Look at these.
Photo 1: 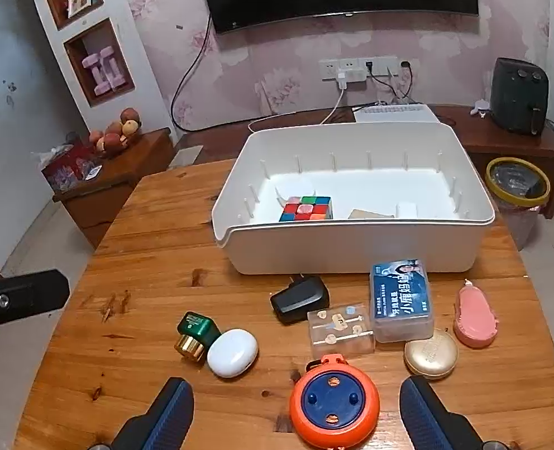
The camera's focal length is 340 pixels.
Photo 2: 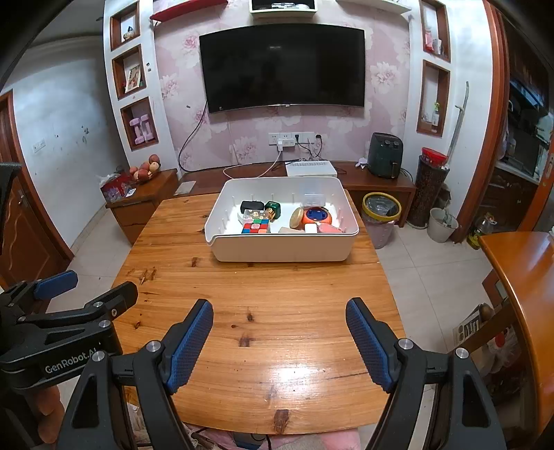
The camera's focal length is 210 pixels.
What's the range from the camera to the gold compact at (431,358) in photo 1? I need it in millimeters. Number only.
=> 270
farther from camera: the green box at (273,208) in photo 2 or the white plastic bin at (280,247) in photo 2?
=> green box
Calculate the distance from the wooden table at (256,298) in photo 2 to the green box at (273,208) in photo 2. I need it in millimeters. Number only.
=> 243
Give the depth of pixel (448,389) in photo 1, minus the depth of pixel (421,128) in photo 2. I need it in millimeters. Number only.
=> -925
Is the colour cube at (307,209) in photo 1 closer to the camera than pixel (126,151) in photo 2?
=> yes
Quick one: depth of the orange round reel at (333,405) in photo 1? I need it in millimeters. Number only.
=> 243
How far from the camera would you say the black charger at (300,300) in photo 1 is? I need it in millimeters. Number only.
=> 348
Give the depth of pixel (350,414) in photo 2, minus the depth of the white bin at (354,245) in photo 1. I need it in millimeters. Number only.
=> -121
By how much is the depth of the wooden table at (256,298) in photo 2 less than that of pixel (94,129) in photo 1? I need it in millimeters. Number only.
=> 1140
